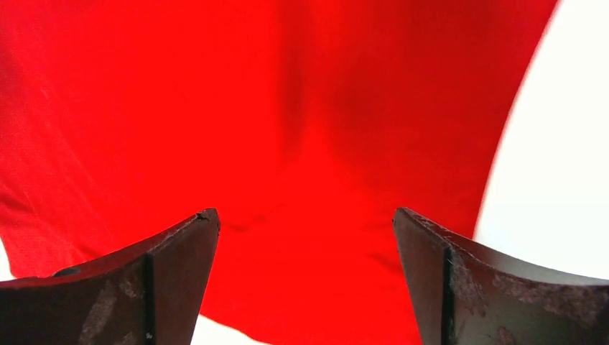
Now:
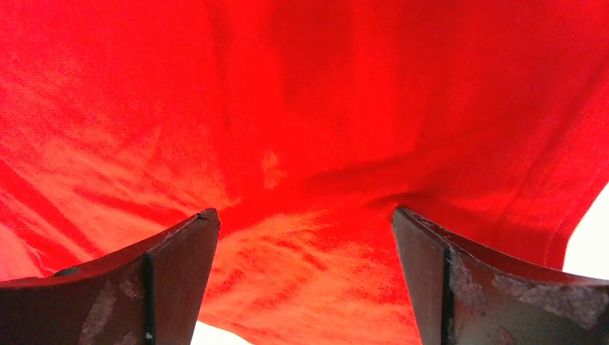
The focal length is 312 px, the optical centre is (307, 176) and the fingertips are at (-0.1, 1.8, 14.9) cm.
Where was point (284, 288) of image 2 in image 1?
[281, 282]
